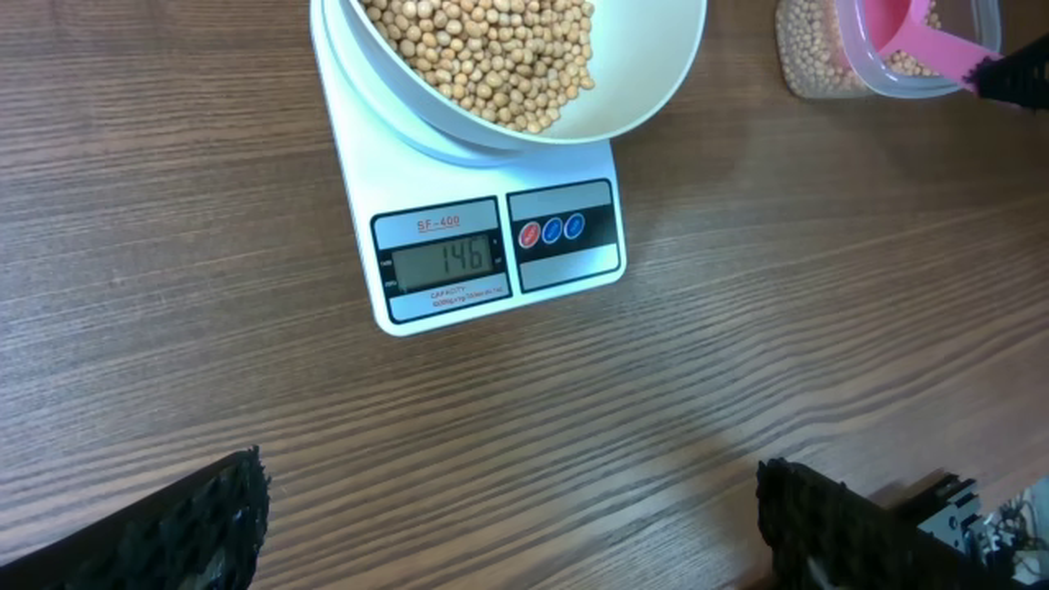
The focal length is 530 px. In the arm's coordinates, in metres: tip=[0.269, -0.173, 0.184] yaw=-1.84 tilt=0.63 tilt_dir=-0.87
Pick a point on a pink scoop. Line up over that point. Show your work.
Pink scoop: at (897, 30)
Going straight down, the gripper lands at: (377, 378)
Gap right in the image ~ 0.311 m
Gap up in the image ~ 0.222 m
Image right, in the arm's axes = (cos(yaw), sin(yaw)) = (cos(-1.84), sin(-1.84)) = (-0.266, -0.964)
Image up, in the arm's axes = (-sin(yaw), cos(yaw)) = (0.964, -0.266)
Move = gap right * image right + gap up * image up = 0.311 * (-0.266, -0.964) + 0.222 * (0.964, -0.266) = (0.131, -0.359) m
Target = tip + move = (0.269, -0.173) + (0.131, -0.359) = (0.400, -0.532) m
Length of the move = sqrt(0.131**2 + (-0.359)**2) = 0.382 m
Lined up to begin with (within 0.02 m)? 0.382 >= 0.02, so no
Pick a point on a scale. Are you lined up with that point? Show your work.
Scale: at (489, 223)
Going straight down, the gripper lands at: (377, 378)
Gap right in the image ~ 0.052 m
Gap up in the image ~ 0.082 m
Image right, in the arm's axes = (cos(yaw), sin(yaw)) = (cos(-1.84), sin(-1.84)) = (-0.266, -0.964)
Image up, in the arm's axes = (-sin(yaw), cos(yaw)) = (0.964, -0.266)
Move = gap right * image right + gap up * image up = 0.052 * (-0.266, -0.964) + 0.082 * (0.964, -0.266) = (0.065, -0.072) m
Target = tip + move = (0.269, -0.173) + (0.065, -0.072) = (0.334, -0.245) m
Length of the move = sqrt(0.065**2 + (-0.072)**2) = 0.097 m
Lined up (within 0.02 m)? 0.097 >= 0.02, so no
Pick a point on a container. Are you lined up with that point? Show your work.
Container: at (836, 68)
Going straight down, the gripper lands at: (377, 378)
Gap right in the image ~ 0.293 m
Gap up in the image ~ 0.205 m
Image right, in the arm's axes = (cos(yaw), sin(yaw)) = (cos(-1.84), sin(-1.84)) = (-0.266, -0.964)
Image up, in the arm's axes = (-sin(yaw), cos(yaw)) = (0.964, -0.266)
Move = gap right * image right + gap up * image up = 0.293 * (-0.266, -0.964) + 0.205 * (0.964, -0.266) = (0.120, -0.337) m
Target = tip + move = (0.269, -0.173) + (0.120, -0.337) = (0.389, -0.510) m
Length of the move = sqrt(0.120**2 + (-0.337)**2) = 0.358 m
Lined up (within 0.02 m)? 0.358 >= 0.02, so no
